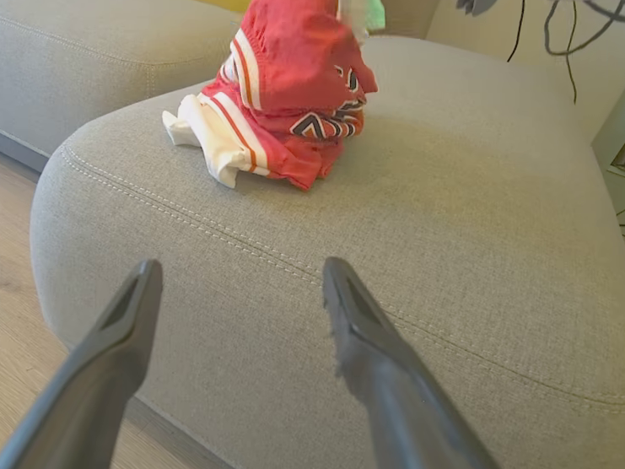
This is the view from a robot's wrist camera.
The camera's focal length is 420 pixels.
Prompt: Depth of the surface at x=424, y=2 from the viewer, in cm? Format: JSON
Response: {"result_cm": 120.1}

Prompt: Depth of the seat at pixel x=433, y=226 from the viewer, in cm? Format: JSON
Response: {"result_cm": 33.1}

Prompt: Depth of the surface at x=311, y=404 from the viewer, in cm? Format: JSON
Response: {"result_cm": 30.8}

